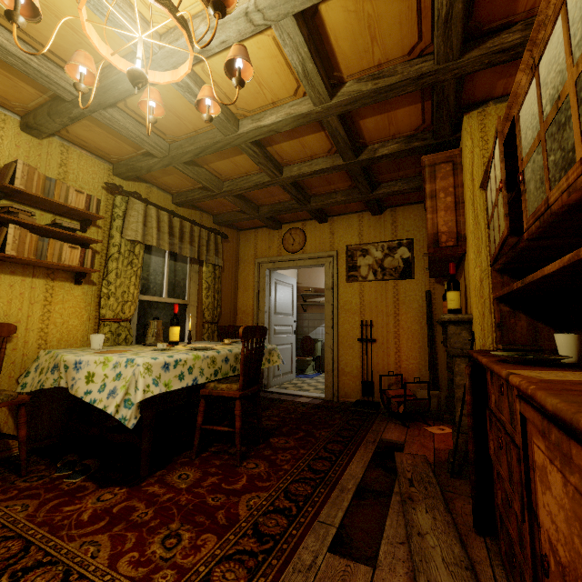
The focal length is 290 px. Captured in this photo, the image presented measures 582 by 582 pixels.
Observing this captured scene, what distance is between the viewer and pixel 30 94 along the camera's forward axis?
7.64 ft

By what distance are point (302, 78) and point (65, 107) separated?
1882mm

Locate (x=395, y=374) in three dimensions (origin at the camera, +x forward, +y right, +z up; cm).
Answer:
(388, 139, -111)

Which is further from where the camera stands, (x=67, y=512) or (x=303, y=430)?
(x=303, y=430)

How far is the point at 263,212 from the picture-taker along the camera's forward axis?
4430mm

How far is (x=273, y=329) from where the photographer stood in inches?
207

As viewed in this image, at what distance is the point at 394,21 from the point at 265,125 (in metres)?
1.14

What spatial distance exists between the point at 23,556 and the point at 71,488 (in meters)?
0.60

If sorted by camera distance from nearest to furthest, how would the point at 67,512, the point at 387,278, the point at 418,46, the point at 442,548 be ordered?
1. the point at 442,548
2. the point at 67,512
3. the point at 418,46
4. the point at 387,278

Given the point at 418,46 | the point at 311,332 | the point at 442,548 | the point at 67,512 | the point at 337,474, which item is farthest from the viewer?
the point at 311,332

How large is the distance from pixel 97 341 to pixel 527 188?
127 inches

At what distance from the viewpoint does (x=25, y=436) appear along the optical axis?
2.11 metres

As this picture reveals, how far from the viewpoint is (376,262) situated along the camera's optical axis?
14.3 feet

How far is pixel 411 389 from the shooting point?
397 centimetres

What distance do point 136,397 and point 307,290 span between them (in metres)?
5.75

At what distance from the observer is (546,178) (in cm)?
108

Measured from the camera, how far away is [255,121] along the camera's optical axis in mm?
2508

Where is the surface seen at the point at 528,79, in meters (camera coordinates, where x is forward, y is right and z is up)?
(1.20, 0.98, 0.87)

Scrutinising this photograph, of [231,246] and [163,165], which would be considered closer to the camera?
[163,165]

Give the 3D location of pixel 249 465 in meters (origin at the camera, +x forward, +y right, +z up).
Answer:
(2.31, -0.33, -1.39)

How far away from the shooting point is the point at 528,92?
123 centimetres

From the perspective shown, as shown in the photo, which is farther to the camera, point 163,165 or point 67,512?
point 163,165

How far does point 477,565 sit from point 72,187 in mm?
3944
